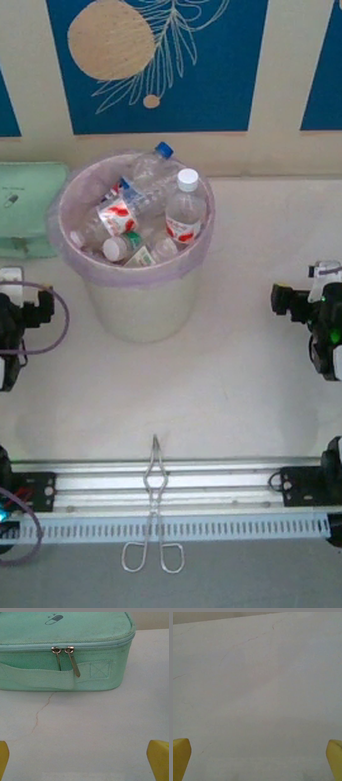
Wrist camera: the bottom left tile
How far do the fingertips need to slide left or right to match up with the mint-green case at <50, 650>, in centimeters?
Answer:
Left: 3.3 cm
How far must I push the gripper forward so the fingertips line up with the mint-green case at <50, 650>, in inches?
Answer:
4.5 in
